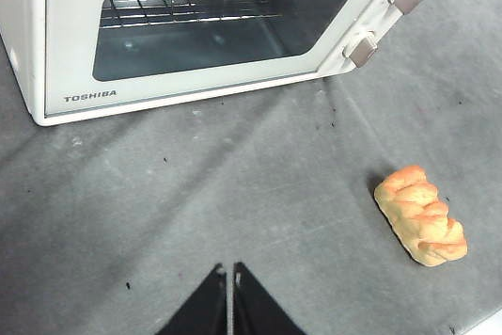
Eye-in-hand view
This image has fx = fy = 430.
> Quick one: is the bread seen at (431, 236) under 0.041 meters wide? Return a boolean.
False
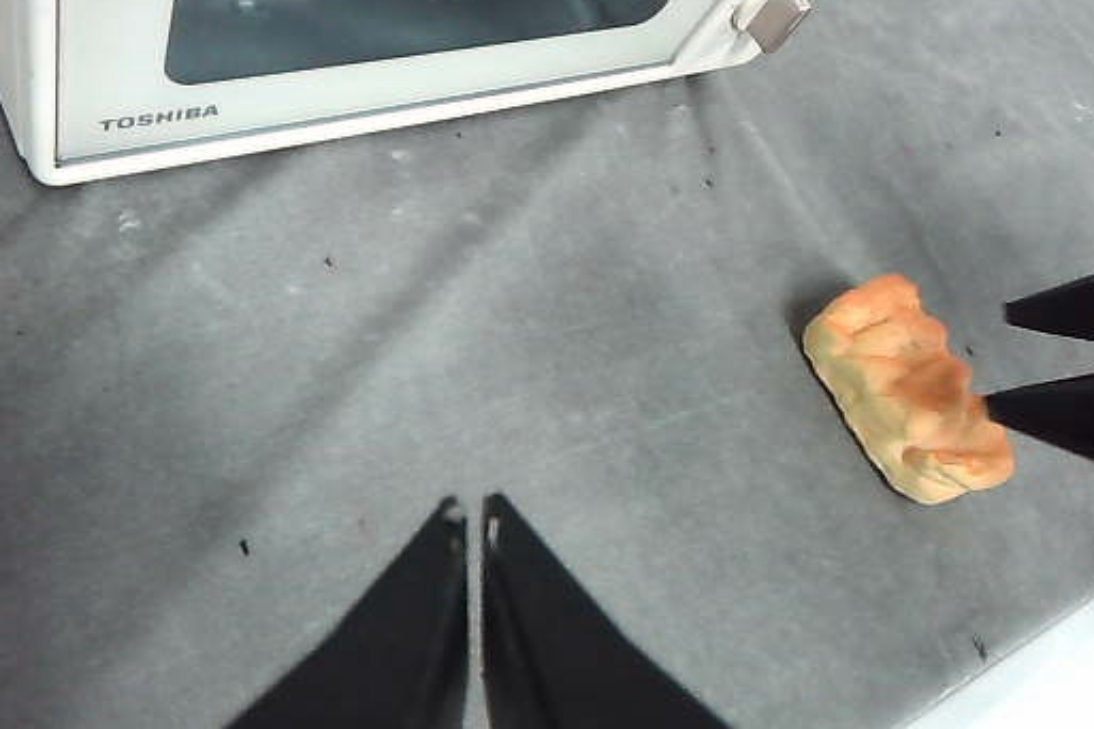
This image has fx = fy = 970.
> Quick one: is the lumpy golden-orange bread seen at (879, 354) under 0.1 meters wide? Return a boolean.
True
